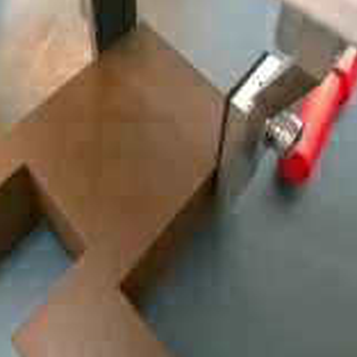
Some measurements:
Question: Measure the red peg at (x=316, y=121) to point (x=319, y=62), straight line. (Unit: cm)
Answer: 6.8 centimeters

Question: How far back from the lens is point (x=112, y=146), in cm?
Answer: 13.3 centimeters

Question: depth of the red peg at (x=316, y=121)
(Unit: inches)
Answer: 6.4 inches

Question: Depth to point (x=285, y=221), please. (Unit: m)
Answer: 0.159 meters

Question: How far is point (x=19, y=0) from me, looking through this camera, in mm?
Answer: 200 millimeters

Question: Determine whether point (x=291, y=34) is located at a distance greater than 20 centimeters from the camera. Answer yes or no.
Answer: no

